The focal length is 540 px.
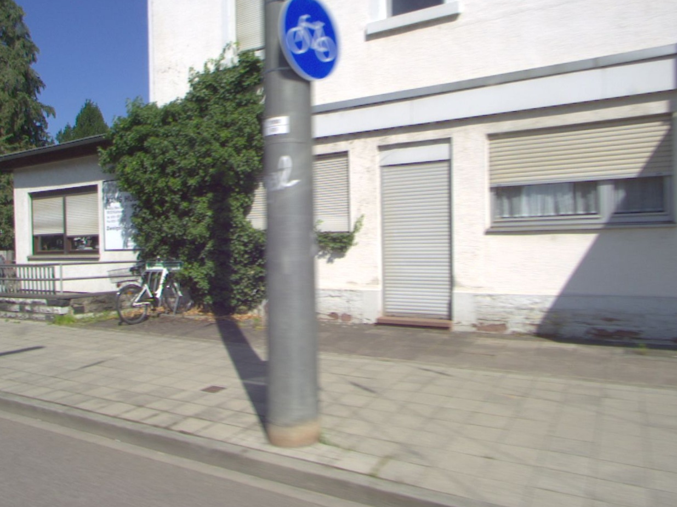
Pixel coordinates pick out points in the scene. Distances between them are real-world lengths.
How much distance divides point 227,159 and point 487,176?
192 inches

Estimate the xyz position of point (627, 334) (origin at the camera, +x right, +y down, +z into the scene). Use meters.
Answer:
(3.61, 0.97, 7.12)

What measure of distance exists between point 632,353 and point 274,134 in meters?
6.16

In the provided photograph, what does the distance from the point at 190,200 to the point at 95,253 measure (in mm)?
3444

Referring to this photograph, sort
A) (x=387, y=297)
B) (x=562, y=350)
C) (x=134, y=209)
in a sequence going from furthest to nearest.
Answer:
(x=134, y=209), (x=387, y=297), (x=562, y=350)

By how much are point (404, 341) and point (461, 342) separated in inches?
29.5

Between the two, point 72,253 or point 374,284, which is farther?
point 72,253

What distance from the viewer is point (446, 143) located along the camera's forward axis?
810 centimetres

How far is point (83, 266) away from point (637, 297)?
1075cm

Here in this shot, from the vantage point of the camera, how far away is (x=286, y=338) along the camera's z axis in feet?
26.0

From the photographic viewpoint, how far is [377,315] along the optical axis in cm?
874

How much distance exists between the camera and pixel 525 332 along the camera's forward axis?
302 inches

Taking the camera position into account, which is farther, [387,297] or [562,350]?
[387,297]

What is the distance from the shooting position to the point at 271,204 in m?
9.62

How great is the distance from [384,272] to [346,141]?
7.03 ft

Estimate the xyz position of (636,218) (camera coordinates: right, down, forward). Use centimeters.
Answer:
(370, -42, 708)

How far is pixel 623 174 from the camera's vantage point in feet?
23.4

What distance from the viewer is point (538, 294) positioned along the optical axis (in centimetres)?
760

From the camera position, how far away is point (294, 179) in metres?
9.40

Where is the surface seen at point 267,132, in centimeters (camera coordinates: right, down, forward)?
(-126, -205, 941)

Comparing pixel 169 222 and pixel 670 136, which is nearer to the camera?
pixel 670 136

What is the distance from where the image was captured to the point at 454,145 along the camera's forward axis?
26.7ft

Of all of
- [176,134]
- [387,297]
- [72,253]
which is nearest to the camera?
[387,297]
